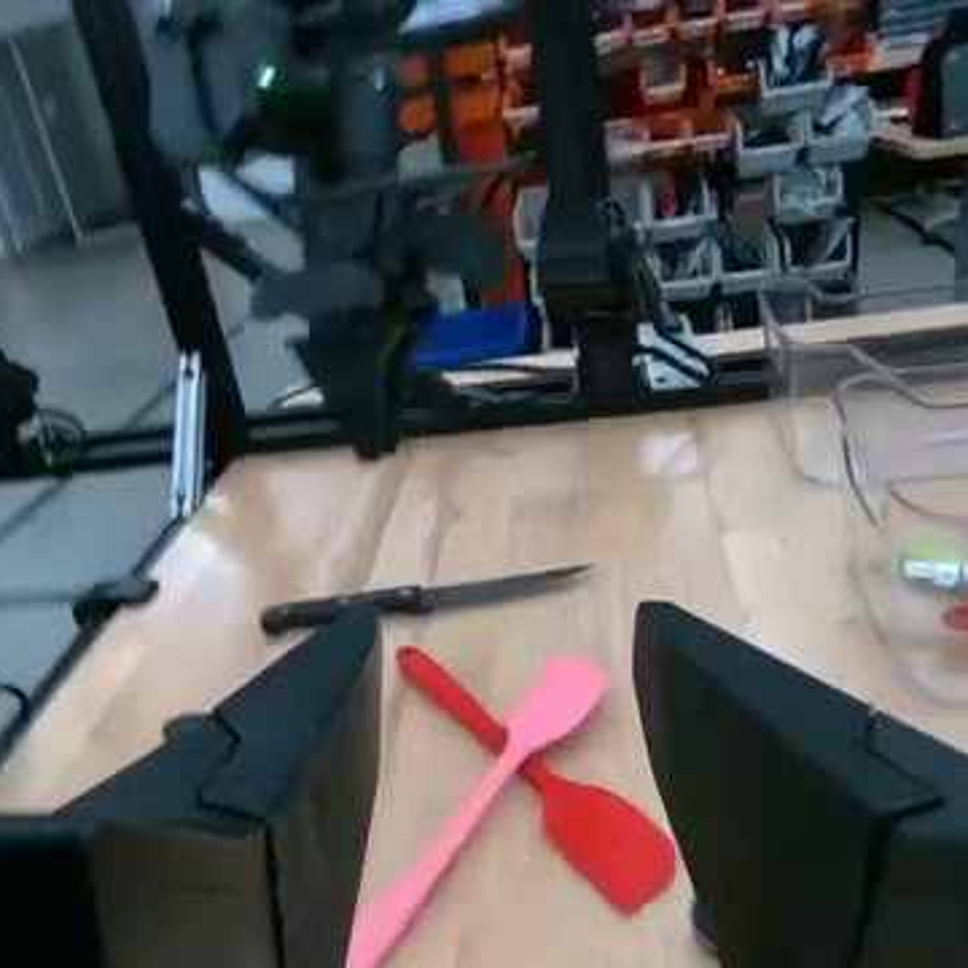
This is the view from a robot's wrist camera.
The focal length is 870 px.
Input: Sideways and up-down adjustment to point the claw at the pink spatula at [557, 703]?
Output: Right 5.8 cm, down 19.8 cm.
Input: what sideways move puts the gripper in line with the red spatula at [617, 848]?
Output: Right 7.2 cm.
Input: Looking down the gripper's axis, how far ahead of the tips is the blade at [474, 592]?
Output: About 39.8 cm.
Input: How far from the tips of my gripper is the smooth black-handled knife at [407, 600]?
Output: About 44.4 cm.
Input: Robot self-check: advance 9 cm in gripper direction; still short of the red spatula at [617, 848]? Answer yes or no.
Output: Yes.
Input: If the gripper moves 46 cm in the direction it points, is it still short of the pink spatula at [557, 703], or not? Answer yes or no.
Output: No.
Input: How far above or below the gripper's pointing line does the red spatula at [617, 848] sit in the in-hand camera?
Output: Down 21.5 cm.
